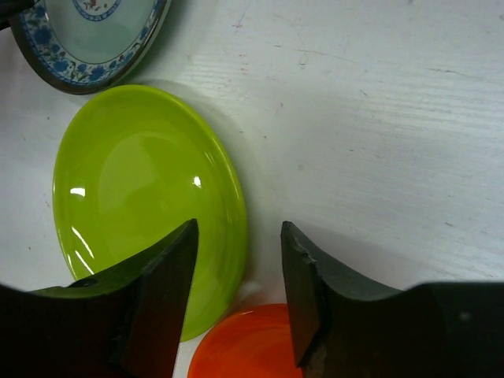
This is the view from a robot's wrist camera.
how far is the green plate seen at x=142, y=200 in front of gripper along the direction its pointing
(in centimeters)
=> 3.3 cm
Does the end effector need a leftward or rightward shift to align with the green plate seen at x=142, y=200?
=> left
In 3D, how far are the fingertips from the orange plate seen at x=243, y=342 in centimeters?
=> 6.0 cm
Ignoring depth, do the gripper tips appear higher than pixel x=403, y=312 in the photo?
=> yes
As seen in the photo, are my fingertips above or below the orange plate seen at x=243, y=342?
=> above
